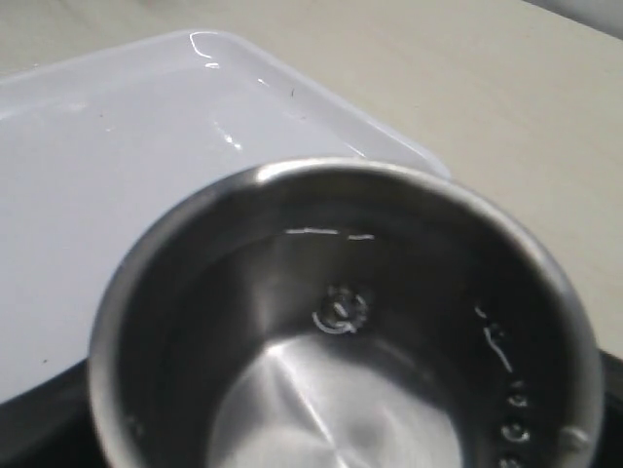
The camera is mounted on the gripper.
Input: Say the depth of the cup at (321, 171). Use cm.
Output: Estimated at 9.4 cm.
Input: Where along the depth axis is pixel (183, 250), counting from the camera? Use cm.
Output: Somewhere near 8.7 cm.
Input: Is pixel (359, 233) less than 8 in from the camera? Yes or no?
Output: yes
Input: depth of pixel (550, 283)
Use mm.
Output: I'd estimate 77 mm.
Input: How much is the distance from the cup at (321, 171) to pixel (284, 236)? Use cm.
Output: 1.9 cm
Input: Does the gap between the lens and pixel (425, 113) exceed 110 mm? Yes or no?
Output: yes
